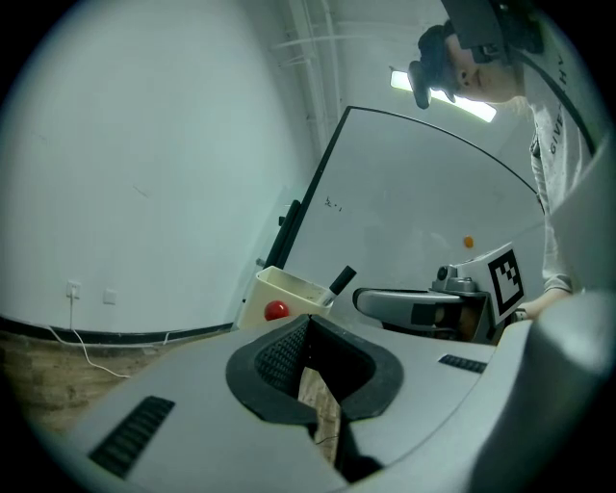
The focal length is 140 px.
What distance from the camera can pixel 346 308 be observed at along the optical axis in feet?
0.884

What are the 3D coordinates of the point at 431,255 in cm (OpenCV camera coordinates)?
(28.8, 2.4, 27.8)

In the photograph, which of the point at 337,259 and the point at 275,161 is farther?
the point at 275,161

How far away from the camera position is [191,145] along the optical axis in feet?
2.449

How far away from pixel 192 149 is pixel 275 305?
4.122 feet

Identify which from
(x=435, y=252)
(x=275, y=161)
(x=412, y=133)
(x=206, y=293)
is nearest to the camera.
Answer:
(x=435, y=252)

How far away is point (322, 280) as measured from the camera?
0.292 meters

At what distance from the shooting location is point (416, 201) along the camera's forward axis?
0.322 m

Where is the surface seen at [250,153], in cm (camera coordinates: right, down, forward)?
(-57.7, -92.8, 127.0)

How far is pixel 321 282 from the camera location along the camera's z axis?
29.1cm

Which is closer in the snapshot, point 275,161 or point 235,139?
point 235,139

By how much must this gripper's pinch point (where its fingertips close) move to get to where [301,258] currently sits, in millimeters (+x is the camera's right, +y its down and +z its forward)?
(-21, -25, 201)

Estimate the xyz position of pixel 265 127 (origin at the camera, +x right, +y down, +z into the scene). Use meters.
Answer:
(-0.464, -1.281, 1.291)

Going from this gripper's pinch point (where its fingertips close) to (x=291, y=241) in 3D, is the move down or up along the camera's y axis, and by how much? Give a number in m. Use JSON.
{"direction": "up", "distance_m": 0.063}

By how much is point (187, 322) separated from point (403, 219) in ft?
5.960

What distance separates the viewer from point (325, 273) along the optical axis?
0.970ft

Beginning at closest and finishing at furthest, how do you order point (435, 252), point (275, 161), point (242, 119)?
point (435, 252), point (242, 119), point (275, 161)

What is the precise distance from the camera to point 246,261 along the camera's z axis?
1.713 m

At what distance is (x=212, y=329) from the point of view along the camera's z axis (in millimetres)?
1446

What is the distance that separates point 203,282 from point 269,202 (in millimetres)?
1210

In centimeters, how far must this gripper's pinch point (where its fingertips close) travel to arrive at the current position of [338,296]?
18.3

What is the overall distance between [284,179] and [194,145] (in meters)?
1.276

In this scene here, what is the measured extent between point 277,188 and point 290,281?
1.852 metres

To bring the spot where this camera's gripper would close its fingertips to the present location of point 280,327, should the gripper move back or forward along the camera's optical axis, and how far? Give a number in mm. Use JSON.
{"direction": "back", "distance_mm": 25}

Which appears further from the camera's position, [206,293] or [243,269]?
[243,269]

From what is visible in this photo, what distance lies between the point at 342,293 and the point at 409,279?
5.95 inches

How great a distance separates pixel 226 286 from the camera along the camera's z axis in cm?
149.6
